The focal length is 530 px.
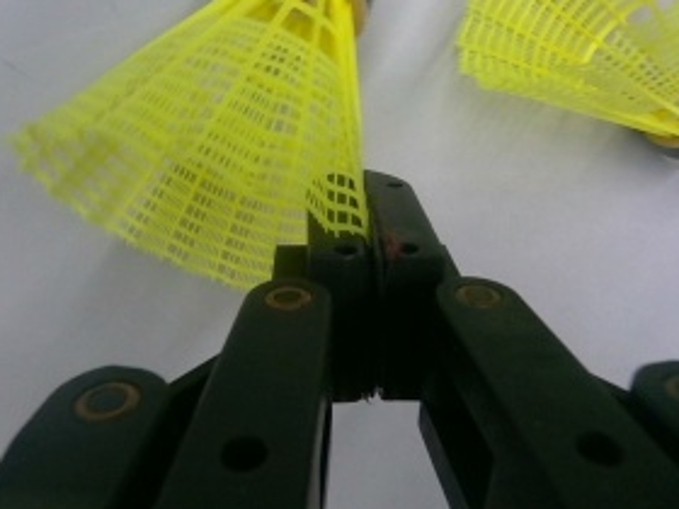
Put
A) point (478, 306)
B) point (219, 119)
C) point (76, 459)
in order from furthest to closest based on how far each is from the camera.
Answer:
1. point (219, 119)
2. point (478, 306)
3. point (76, 459)

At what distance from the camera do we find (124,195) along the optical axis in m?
0.111

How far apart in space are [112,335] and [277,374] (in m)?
0.083

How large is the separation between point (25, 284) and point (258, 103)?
0.073 meters

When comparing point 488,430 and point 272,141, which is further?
point 272,141

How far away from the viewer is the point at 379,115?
13.6cm

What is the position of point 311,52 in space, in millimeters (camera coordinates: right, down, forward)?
(-5, -39, 101)

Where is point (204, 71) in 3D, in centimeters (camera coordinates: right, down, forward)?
(-2.6, -3.6, 10.2)

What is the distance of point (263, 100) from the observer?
0.334 feet

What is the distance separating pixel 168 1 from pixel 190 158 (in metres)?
0.045

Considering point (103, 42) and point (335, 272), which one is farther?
point (103, 42)

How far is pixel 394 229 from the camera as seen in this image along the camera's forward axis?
0.304 ft

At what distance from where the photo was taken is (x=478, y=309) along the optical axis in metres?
0.077

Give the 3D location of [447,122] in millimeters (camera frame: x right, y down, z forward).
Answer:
(29, -35, 140)

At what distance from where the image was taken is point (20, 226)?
12.2 cm

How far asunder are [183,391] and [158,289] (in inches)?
2.77

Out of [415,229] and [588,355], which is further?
[588,355]

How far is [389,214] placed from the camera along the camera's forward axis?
3.87 inches

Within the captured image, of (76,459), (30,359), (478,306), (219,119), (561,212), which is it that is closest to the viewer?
(76,459)

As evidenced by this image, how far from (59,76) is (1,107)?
0.015m

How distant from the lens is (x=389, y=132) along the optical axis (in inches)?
5.40

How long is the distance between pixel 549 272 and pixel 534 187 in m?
0.025

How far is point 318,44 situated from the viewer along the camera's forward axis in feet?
0.343
